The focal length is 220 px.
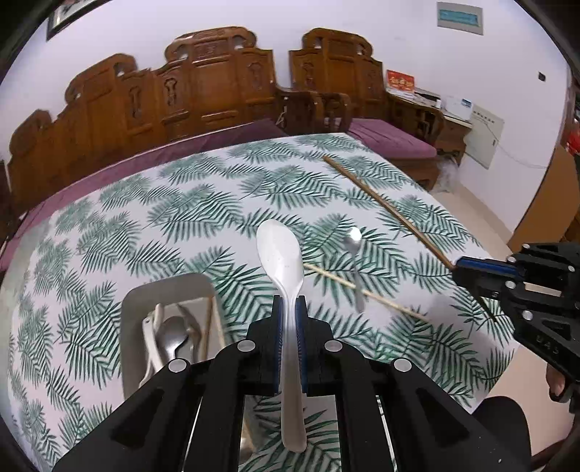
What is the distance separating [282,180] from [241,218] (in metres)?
0.15

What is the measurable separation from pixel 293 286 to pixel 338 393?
0.234 feet

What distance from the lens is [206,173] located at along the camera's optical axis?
505 mm

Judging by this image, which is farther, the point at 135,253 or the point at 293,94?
the point at 293,94

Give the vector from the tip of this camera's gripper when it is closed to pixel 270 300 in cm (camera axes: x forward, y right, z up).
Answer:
(14.6, -2.4, -3.2)

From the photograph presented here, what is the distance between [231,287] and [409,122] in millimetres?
1463

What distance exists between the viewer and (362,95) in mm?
1206

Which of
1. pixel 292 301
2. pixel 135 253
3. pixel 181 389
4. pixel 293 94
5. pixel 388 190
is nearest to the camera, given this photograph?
pixel 181 389

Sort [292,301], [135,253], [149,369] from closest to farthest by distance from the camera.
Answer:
[292,301] < [149,369] < [135,253]

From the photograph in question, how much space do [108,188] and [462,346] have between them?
2.940 feet

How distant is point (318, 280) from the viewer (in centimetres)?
29.8

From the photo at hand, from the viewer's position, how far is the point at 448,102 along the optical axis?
114.2 centimetres

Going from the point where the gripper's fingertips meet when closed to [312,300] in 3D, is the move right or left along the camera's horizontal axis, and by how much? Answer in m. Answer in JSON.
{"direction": "right", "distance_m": 0.029}

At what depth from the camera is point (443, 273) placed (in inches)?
11.85

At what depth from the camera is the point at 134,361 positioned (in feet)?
0.59

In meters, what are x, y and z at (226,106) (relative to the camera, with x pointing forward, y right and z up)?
(1.029, -0.355, 0.782)

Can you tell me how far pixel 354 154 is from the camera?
58.4cm

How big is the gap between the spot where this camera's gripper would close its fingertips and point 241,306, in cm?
15.7

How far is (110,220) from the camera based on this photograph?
15.47 inches

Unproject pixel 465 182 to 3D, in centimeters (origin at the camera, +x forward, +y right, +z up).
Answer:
(133.4, 141.9, 52.3)

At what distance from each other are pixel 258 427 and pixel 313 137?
0.75 m

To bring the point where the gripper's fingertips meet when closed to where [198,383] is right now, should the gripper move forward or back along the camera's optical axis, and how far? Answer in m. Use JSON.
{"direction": "back", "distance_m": 0.066}

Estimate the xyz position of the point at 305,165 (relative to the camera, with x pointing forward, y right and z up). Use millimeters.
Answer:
(523, 39, 201)

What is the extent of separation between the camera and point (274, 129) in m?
1.03

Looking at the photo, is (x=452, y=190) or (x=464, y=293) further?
(x=452, y=190)

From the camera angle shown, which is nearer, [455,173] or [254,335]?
[254,335]

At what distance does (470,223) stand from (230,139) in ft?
5.24
